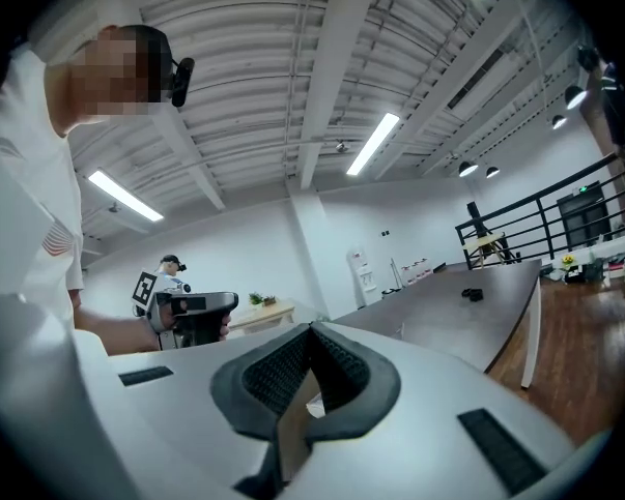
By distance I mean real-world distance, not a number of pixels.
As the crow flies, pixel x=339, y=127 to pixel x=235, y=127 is 1.56 m.
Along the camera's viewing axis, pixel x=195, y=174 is 1.67 m out.
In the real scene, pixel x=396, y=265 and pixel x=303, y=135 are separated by 3.15 m, point to point.
